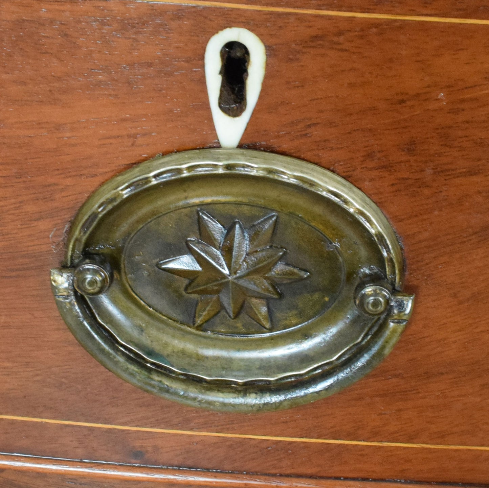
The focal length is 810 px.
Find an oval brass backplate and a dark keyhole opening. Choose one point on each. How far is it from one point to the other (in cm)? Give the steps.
Oval brass backplate: at (232, 281), depth ≈ 20.8 cm
Dark keyhole opening: at (233, 77), depth ≈ 18.6 cm
Offset across the image ≈ 4.8 cm
Depth offset = 20.8 − 18.6 = 2.2 cm
Distance = √(offset across the image² + depth offset²) = √(4.8² + 2.2²) = 5.3 cm
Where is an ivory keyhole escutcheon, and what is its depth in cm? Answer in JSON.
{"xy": [234, 81], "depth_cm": 18.6}
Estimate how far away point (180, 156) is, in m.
0.19
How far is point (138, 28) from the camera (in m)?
0.18
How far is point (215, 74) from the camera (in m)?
0.18
